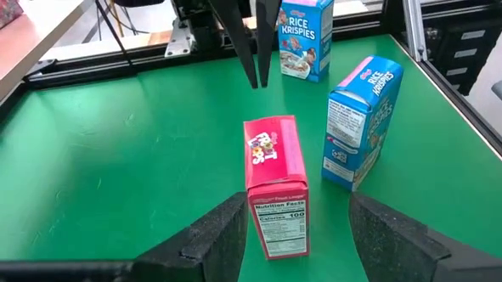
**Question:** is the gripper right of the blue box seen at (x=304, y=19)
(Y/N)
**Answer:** N

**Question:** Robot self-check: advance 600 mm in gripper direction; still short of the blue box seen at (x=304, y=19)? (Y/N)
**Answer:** N

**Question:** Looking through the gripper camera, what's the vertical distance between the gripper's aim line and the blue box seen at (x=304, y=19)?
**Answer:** Up: 104 mm

